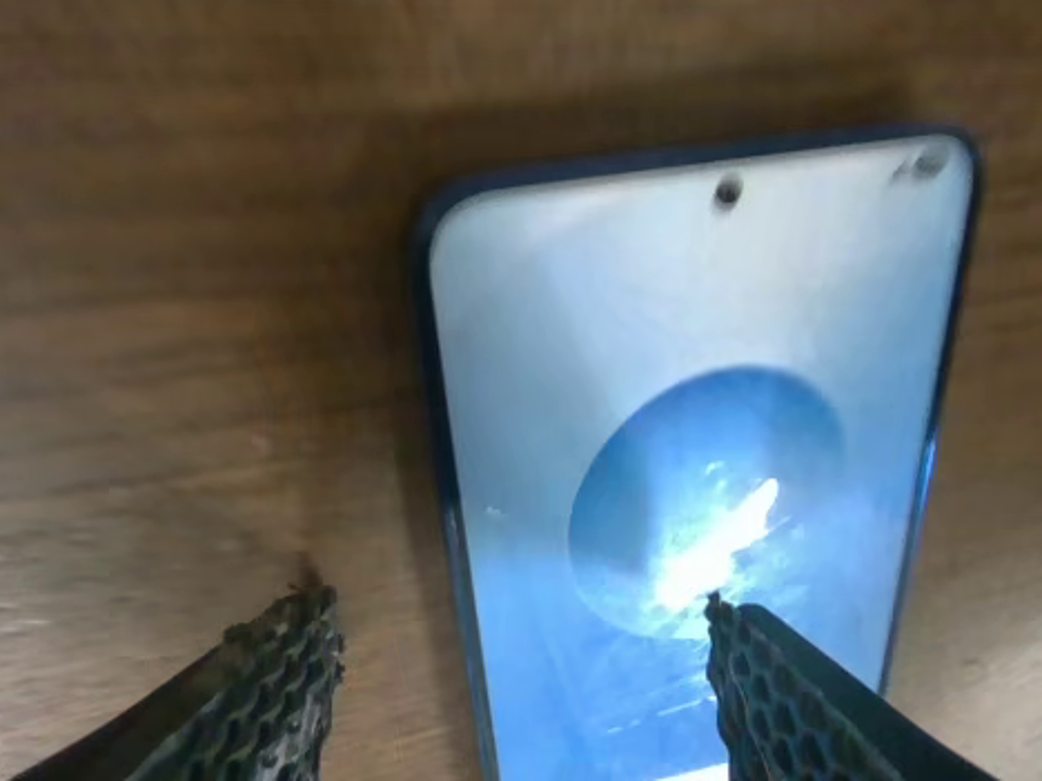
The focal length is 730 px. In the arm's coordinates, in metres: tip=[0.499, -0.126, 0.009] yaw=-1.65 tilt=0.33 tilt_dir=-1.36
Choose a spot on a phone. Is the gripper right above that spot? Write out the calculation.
Phone: pixel (686, 301)
Spot straight below the gripper: (520, 613)
Offset right in the picture ≈ 0.022 m
Offset up in the picture ≈ 0.043 m
Picture right, in the arm's axes = (cos(yaw), sin(yaw)) = (cos(-1.65), sin(-1.65)) = (-0.079, -0.997)
Picture up, in the arm's axes = (-sin(yaw), cos(yaw)) = (0.997, -0.079)
Move = offset right × picture right + offset up × picture up = 0.022 × (-0.079, -0.997) + 0.043 × (0.997, -0.079) = (0.041, -0.025) m
Goal = tip + move = (0.499, -0.126) + (0.041, -0.025) = (0.540, -0.151) m
Distance to move = √(0.041² + (-0.025)²) = 0.048 m
Lined up (within 0.02 m)? 0.048 ≥ 0.02, so no
